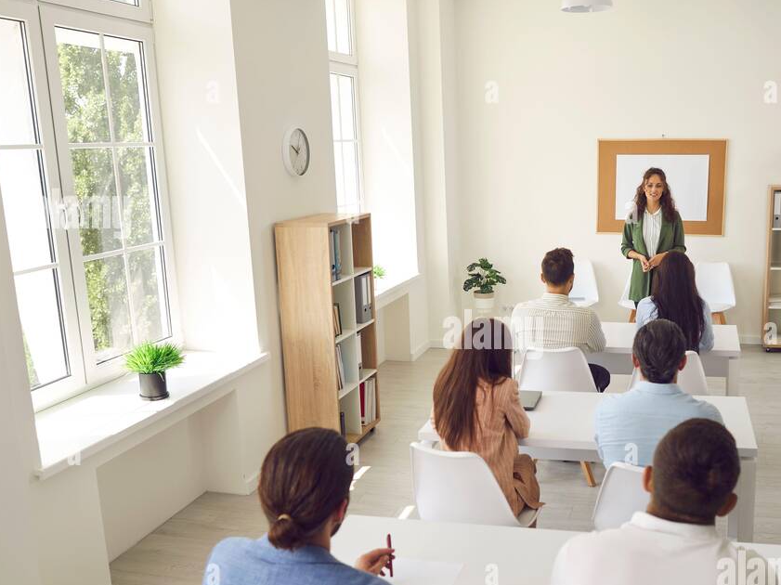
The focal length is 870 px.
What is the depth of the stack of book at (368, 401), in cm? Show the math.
Opposite edges: (368, 378), (368, 426)
Real size ≈ 30.7 cm
Size in pixels = 426 − 378 = 48 px
Depth = focal length × real size / size in pixels = 870 × 30.7 / 48 = 556.4 cm
